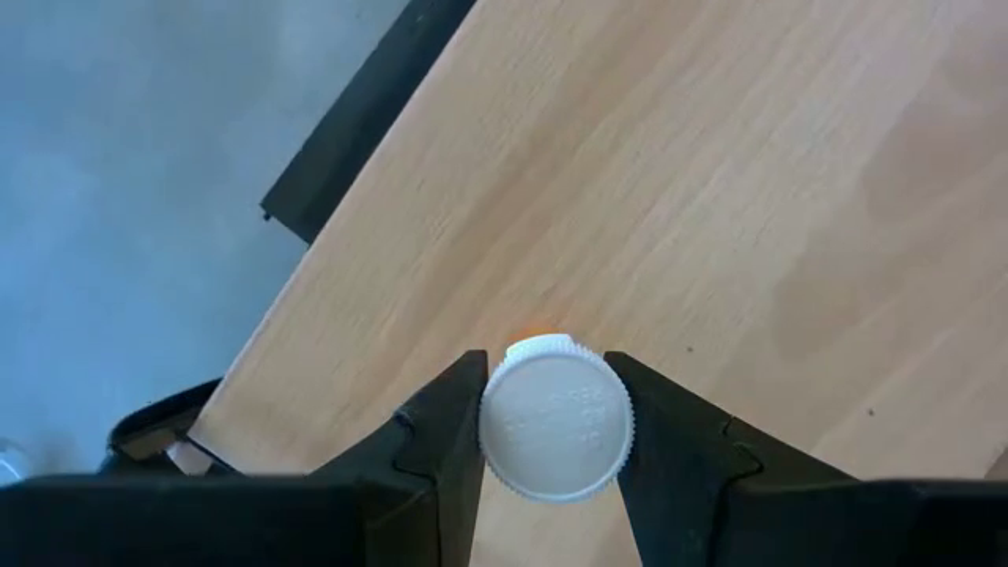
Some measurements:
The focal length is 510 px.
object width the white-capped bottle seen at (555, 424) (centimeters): 2.6
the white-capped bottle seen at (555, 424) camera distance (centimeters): 8.2
